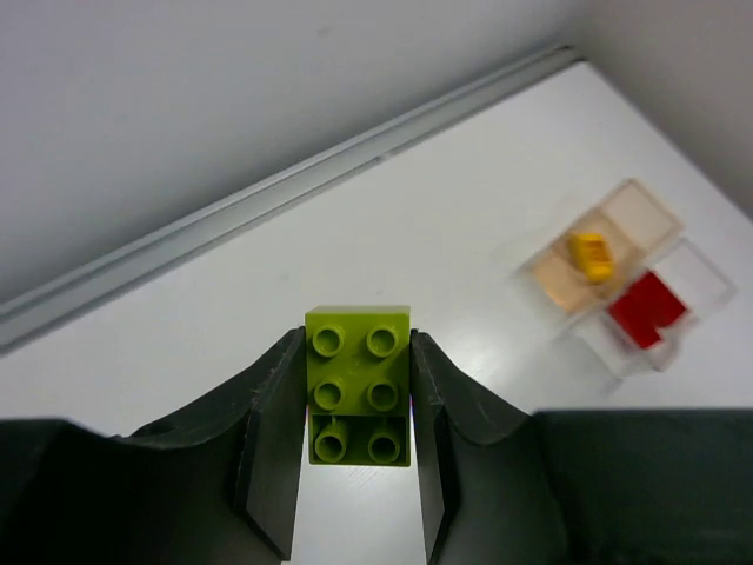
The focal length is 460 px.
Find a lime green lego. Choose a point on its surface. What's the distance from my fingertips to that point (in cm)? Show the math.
Where the fingertips would meet: at (360, 340), depth ≈ 14.9 cm
Lime green lego: at (357, 344), depth ≈ 13.8 cm
Ahead = object depth - fingertip depth = 13.8 - 14.9 = -1.1 cm
Right of the fingertips ≈ 0.0 cm
Down from the fingertips ≈ 0.0 cm
Straight-line distance = sqrt(ahead^2 + right^2 + down^2) = sqrt((-1.1)^2 + 0.0^2 + 0.0^2) = 1.1 cm
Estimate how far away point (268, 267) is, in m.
0.483
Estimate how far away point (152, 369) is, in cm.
42.3
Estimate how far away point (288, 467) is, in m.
0.110
